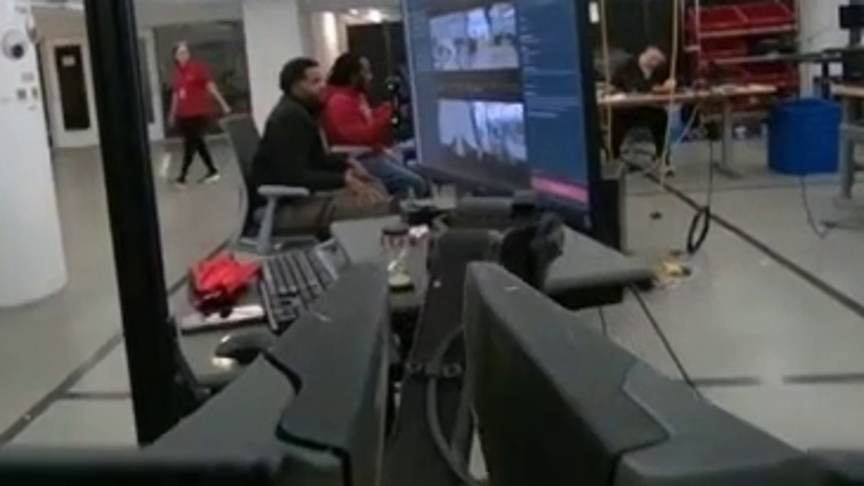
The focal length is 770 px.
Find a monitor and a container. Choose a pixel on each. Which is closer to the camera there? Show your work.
Monitor: at (498, 5), depth ≈ 122.4 cm
Container: at (808, 119), depth ≈ 600.8 cm
Compare the depths: 122.4 < 600.8
Answer: monitor
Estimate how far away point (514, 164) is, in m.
1.256
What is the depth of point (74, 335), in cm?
402.1
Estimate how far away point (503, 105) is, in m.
1.264
